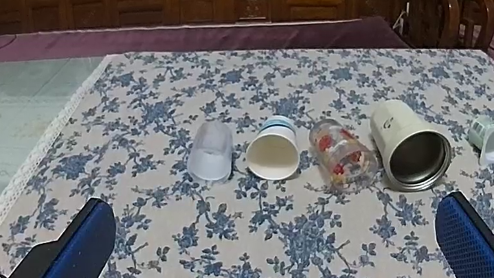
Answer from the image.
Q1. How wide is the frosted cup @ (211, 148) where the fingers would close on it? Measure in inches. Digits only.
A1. 2.2

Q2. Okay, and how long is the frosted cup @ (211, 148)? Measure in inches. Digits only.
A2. 3.4

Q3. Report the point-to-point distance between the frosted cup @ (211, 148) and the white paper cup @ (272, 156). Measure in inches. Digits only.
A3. 3.2

